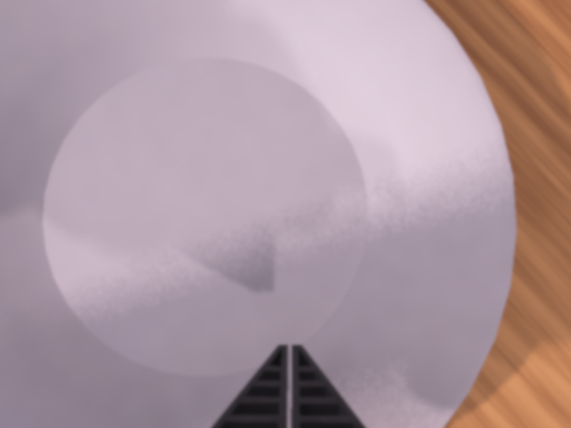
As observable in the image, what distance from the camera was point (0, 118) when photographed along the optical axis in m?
0.146

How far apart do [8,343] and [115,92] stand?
0.093 metres

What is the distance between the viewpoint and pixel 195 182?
0.153 metres

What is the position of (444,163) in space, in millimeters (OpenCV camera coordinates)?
(56, -18, 144)

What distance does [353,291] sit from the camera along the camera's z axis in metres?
0.149

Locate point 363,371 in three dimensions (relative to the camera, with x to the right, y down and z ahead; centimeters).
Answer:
(2.6, 5.3, 13.8)

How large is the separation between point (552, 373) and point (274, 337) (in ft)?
0.342

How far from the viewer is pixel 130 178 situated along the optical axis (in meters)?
0.153

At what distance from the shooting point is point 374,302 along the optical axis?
146 millimetres

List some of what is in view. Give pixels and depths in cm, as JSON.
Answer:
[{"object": "plate", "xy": [177, 204], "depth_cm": 15.2}]

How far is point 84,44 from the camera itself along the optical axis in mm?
152

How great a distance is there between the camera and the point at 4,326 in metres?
0.138

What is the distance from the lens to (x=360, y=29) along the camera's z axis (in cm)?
15.0
